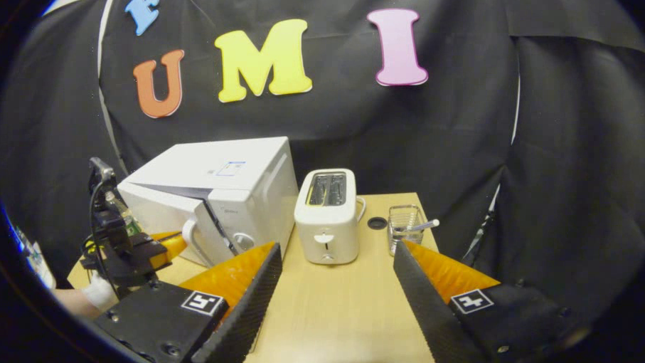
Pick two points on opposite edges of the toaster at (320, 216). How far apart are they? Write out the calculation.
Actual size ≈ 12.9 cm
Edges: (294, 216), (360, 216)
Size in pixels = 360 - 294 = 66 px
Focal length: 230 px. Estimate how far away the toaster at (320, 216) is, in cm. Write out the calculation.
Distance = focal length × actual size / size in pixels = 230 × 12.9 / 66 = 45.0 cm
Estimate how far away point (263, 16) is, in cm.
63.8
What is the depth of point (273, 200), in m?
0.466
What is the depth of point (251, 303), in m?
0.079
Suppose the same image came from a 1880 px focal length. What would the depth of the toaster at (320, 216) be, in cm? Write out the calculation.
Distance = focal length × actual size / size in pixels = 1880 × 12.9 / 66 = 367.5 cm
